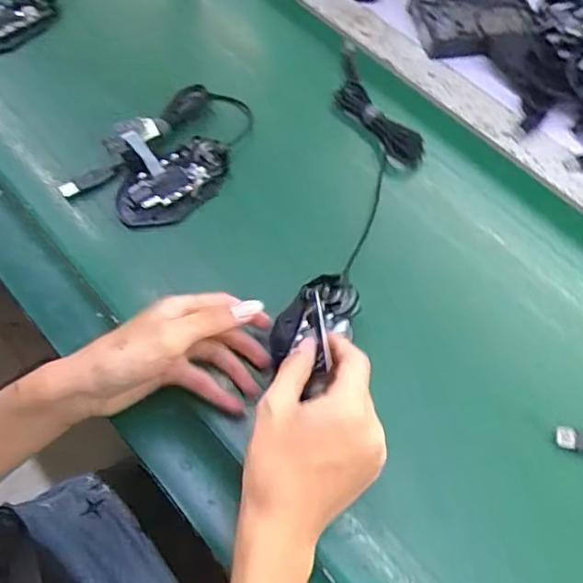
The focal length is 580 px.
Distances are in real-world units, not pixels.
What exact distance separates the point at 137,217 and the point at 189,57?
1.107ft

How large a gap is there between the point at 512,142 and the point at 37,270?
0.47 metres

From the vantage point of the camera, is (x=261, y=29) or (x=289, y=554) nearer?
(x=289, y=554)

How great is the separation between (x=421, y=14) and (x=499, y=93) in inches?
5.05

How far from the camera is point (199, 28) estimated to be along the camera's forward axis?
750 millimetres

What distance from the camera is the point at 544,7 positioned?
678 mm

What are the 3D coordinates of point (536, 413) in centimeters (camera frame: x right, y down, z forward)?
(19.5, 9.7, 46.1)

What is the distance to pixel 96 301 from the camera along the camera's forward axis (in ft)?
1.57

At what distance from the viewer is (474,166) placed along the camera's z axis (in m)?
0.57

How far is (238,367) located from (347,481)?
0.465ft

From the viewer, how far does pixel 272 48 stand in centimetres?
70.9

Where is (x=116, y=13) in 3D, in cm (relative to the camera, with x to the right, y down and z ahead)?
(-23.9, -37.9, 79.1)

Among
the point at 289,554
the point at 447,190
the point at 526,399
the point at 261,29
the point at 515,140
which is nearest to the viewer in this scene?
the point at 289,554

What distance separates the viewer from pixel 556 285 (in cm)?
51.3

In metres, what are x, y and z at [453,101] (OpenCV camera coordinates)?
(0.172, -0.201, 0.614)

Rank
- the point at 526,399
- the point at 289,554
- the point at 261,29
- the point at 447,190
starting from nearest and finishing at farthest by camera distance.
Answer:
the point at 289,554
the point at 526,399
the point at 447,190
the point at 261,29

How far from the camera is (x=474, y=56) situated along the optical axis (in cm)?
64.8

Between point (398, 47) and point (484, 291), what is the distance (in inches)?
12.98

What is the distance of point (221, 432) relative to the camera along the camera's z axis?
1.432ft

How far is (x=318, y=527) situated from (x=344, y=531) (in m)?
0.08

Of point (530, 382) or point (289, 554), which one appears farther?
point (530, 382)

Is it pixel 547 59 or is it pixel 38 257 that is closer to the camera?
pixel 38 257

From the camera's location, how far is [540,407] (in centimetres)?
46.2
